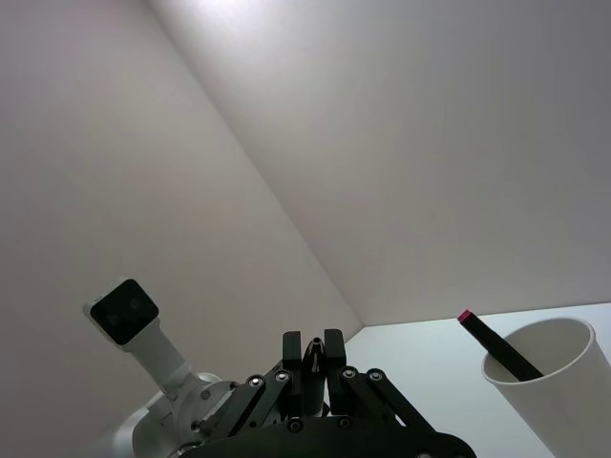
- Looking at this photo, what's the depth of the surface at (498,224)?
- Approximately 22.3 inches.
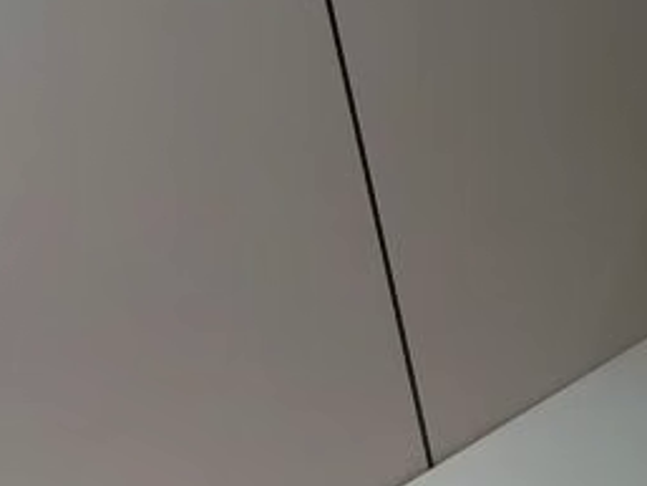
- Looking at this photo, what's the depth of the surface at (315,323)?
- Approximately 22.5 inches.
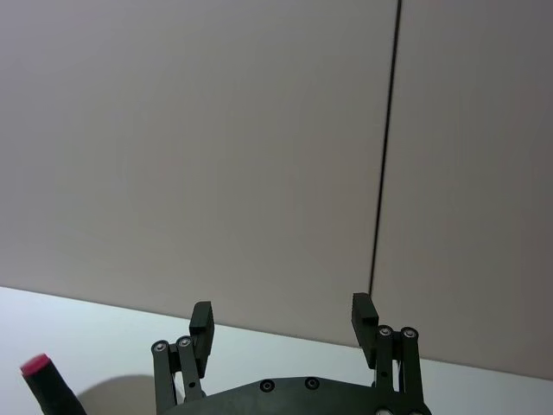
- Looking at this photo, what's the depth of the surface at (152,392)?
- Approximately 9.5 inches.
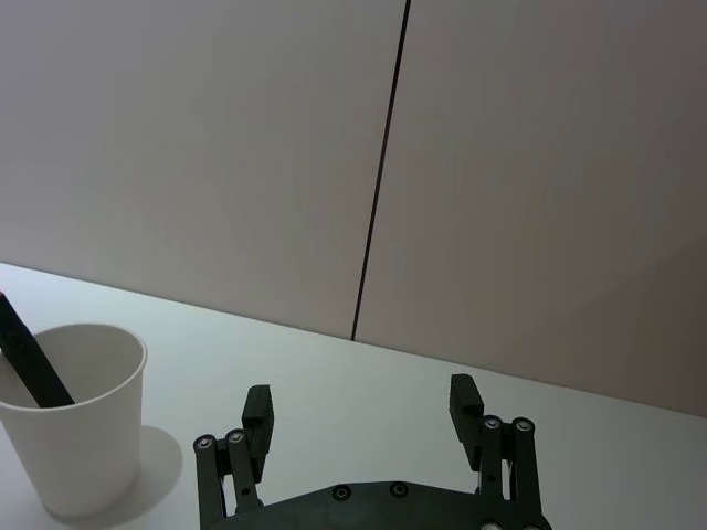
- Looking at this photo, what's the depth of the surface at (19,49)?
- Approximately 17.7 inches.
